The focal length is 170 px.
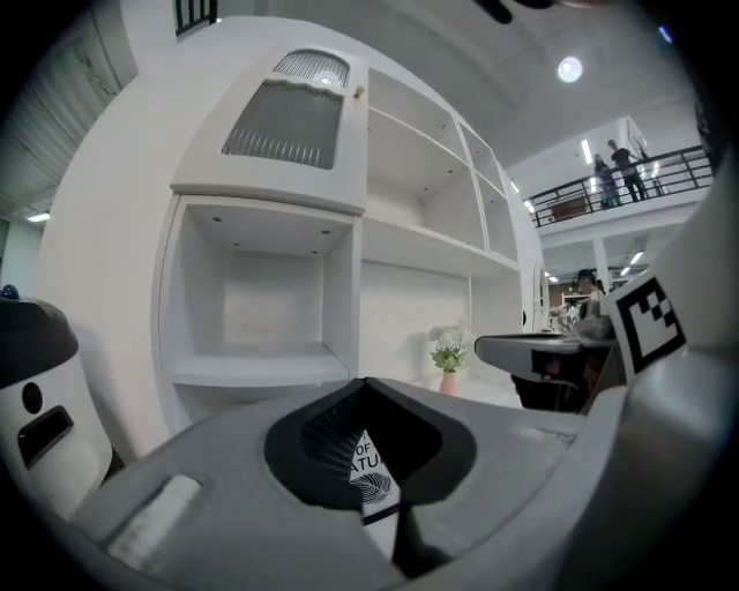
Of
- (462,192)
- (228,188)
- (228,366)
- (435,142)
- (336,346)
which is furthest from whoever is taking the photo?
(462,192)

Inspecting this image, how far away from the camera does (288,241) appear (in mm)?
336

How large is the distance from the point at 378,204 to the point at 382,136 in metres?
0.221

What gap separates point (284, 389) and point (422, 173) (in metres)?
0.810

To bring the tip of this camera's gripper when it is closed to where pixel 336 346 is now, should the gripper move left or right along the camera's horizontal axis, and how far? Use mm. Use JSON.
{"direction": "left", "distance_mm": 65}

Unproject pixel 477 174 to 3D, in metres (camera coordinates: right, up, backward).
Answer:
(0.383, 0.418, -0.474)

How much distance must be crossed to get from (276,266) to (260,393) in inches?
13.76

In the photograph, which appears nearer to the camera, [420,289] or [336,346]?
[336,346]

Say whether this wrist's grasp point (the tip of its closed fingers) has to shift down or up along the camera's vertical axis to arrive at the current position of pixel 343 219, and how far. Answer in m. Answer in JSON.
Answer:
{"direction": "up", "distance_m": 0.170}

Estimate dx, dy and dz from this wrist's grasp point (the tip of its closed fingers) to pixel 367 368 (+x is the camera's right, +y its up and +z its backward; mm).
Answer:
(-5, -179, -416)

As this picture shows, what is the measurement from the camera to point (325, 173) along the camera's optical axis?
23.0 cm

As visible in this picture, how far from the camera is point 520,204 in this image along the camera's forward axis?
4.192ft

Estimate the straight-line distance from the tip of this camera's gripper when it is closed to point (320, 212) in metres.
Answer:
0.232

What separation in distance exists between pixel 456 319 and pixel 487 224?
45.3cm

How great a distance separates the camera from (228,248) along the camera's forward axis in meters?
0.349

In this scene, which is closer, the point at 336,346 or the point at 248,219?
the point at 248,219

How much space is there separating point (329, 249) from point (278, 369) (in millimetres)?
271

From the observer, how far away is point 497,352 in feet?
0.436

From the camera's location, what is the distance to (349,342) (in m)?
0.255

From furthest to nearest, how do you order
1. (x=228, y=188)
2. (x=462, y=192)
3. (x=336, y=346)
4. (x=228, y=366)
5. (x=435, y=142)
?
(x=462, y=192)
(x=435, y=142)
(x=336, y=346)
(x=228, y=366)
(x=228, y=188)

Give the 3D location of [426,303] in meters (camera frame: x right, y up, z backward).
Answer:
(0.225, -0.029, -0.637)

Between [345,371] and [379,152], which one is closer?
[345,371]

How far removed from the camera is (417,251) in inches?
16.96

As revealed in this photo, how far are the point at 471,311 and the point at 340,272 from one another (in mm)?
711

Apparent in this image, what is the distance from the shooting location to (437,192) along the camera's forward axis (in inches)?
23.22

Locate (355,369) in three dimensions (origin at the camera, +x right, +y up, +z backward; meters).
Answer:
(-0.018, -0.112, -0.249)

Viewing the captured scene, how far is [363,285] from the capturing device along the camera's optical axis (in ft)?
1.731
